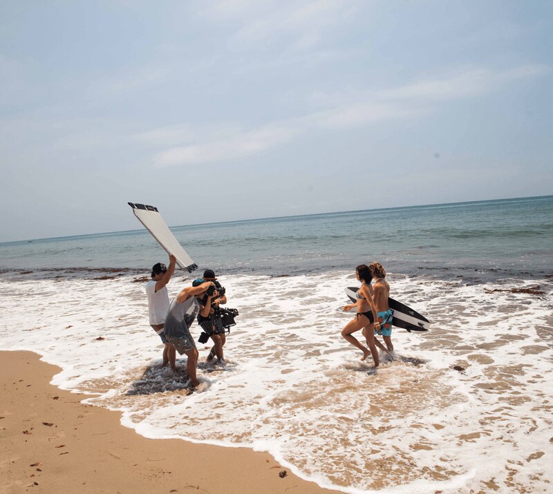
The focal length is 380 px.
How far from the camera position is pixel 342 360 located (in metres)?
6.56

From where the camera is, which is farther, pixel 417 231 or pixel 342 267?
pixel 417 231

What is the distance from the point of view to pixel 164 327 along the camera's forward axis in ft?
19.0

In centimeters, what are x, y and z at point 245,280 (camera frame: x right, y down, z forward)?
(-136, 146, 1644)

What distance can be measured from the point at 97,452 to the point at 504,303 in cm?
958

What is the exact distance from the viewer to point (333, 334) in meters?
8.19

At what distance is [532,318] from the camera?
830cm

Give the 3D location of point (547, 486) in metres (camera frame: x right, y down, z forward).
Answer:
(2.35, 2.08, 3.30)

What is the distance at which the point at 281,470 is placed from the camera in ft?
11.9

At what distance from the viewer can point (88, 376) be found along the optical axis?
6.39 meters

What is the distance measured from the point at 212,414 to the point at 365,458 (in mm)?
1987

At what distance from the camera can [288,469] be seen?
3.66 metres

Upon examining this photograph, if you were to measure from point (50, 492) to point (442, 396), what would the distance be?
450cm

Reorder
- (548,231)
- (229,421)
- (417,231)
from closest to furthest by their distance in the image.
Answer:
(229,421), (548,231), (417,231)

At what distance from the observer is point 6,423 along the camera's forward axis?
4684mm

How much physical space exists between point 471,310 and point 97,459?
28.2 ft

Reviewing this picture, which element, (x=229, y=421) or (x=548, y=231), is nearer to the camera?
(x=229, y=421)

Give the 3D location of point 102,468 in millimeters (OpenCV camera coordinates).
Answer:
(-1698, 2167, 3719)

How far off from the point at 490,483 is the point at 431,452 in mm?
562

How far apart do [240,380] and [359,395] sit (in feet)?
6.16

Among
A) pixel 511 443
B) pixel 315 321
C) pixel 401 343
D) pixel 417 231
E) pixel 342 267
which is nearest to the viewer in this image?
pixel 511 443

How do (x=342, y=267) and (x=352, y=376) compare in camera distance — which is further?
(x=342, y=267)

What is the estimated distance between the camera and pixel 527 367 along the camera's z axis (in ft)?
19.0
